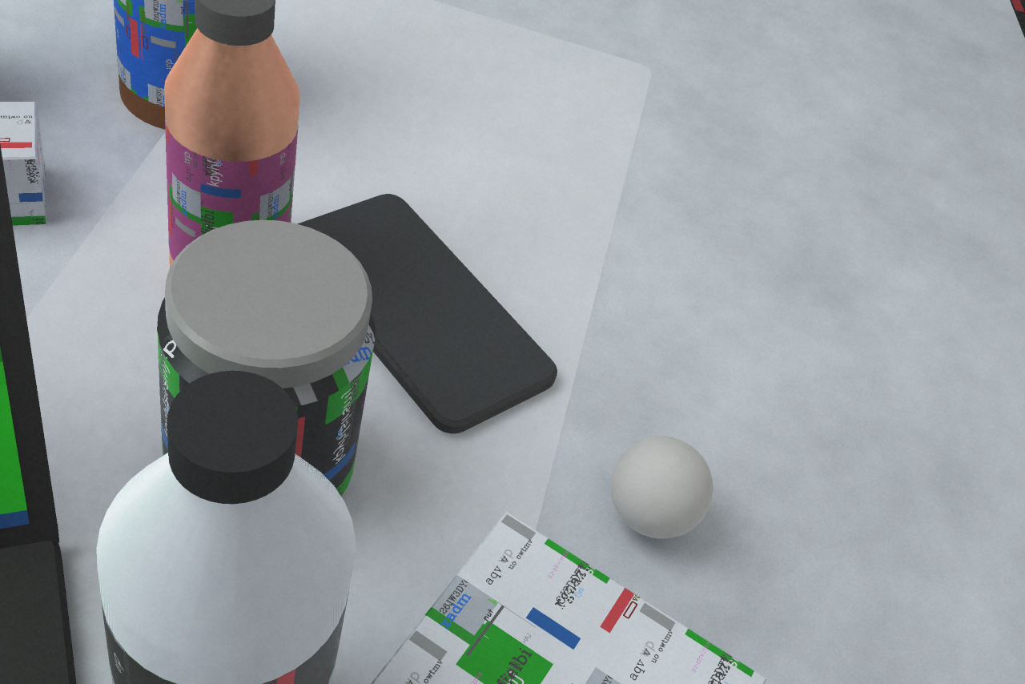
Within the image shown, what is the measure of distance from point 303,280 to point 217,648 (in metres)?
0.15

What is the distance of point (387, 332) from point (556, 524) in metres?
0.12

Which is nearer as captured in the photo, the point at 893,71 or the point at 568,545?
the point at 568,545

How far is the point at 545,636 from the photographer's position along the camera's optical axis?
40.0 centimetres

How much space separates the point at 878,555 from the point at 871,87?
1.242ft

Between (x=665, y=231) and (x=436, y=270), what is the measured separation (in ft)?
0.46

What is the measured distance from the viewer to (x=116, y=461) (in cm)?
46.4

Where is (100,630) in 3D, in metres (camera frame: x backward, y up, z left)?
(-0.417, -0.105, 0.149)

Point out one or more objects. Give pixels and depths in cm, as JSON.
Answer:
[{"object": "ball", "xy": [661, 487], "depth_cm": 46.3}, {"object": "phone", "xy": [437, 318], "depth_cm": 54.0}]

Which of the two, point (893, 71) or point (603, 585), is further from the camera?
point (893, 71)

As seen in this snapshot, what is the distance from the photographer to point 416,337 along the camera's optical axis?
52.9 cm

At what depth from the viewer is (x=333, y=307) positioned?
400 mm

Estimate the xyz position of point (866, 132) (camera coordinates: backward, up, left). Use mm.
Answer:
(-732, 133, -226)

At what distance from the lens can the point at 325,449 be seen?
1.390 ft

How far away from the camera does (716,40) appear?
0.77 meters

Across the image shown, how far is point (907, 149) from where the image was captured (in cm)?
72.8

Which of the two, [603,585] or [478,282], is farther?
[478,282]

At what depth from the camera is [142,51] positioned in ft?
1.87
